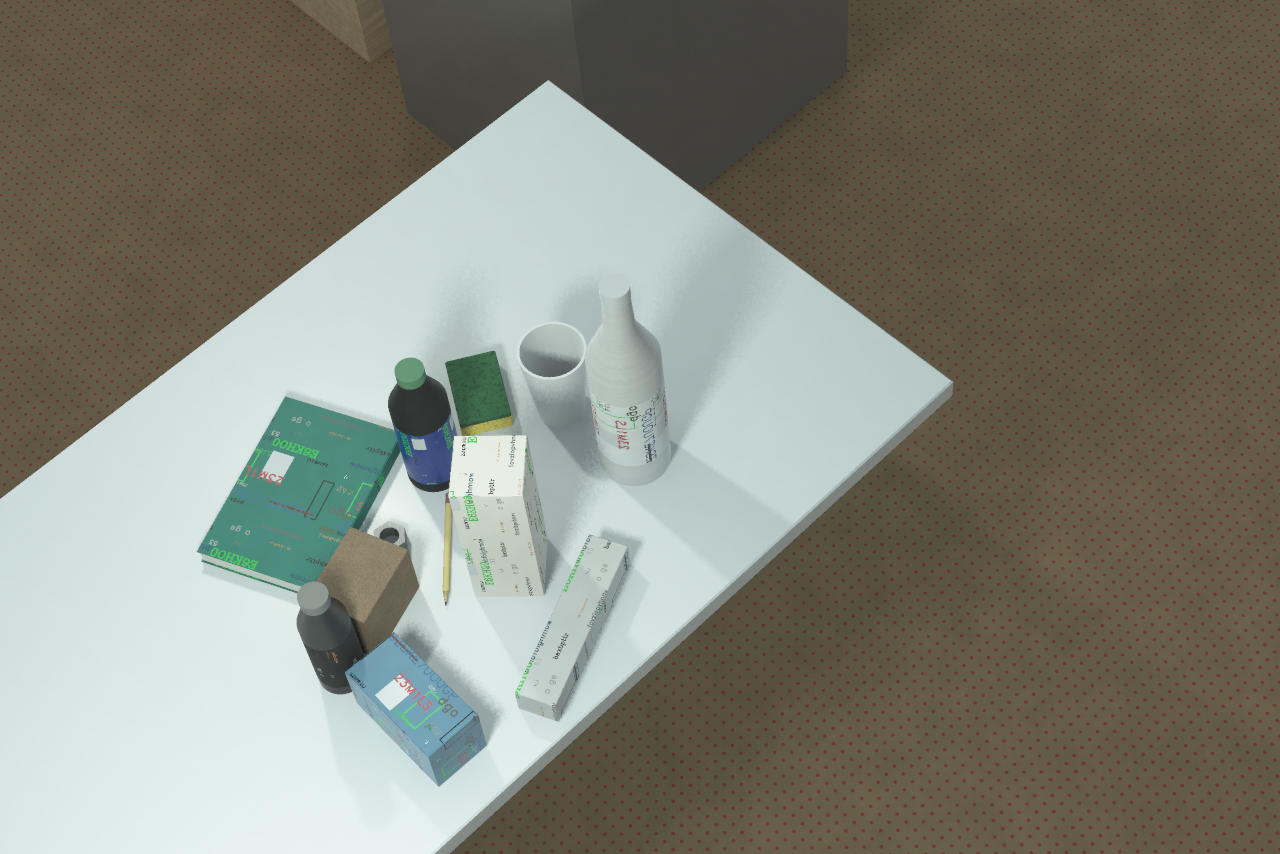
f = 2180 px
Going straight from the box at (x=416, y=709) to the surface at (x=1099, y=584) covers 4.4 feet.
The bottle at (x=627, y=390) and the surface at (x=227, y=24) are 6.4 feet apart.
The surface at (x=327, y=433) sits 7.6 feet from the camera.
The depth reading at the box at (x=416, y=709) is 6.8 feet.
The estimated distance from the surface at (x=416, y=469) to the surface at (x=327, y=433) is 0.4 feet.
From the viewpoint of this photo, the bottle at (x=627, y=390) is 7.0 feet away.
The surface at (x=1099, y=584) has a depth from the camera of 10.2 feet.
